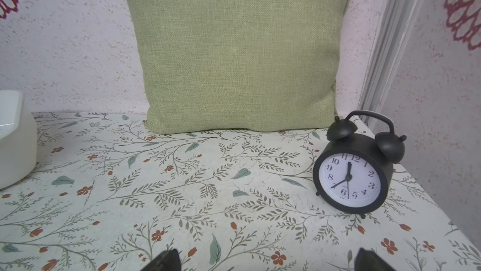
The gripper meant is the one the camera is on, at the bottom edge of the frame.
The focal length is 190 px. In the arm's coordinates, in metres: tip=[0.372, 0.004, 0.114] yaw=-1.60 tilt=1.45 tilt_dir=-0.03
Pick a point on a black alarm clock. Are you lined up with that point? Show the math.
Black alarm clock: at (351, 175)
Going straight down, the gripper lands: below the image
Offset right in the image ~ 0.101 m
Offset up in the image ~ 0.126 m
Image right, in the arm's axes = (cos(yaw), sin(yaw)) = (cos(-1.60), sin(-1.60)) = (-0.029, -1.000)
Image up, in the arm's axes = (-sin(yaw), cos(yaw)) = (1.000, -0.029)
Move = offset right * image right + offset up * image up = 0.101 * (-0.029, -1.000) + 0.126 * (1.000, -0.029) = (0.123, -0.105) m
Target = tip + move = (0.372, 0.004) + (0.123, -0.105) = (0.495, -0.101) m
Distance to move = sqrt(0.123**2 + (-0.105)**2) = 0.162 m
Lined up (within 0.02 m)? 0.162 >= 0.02, so no
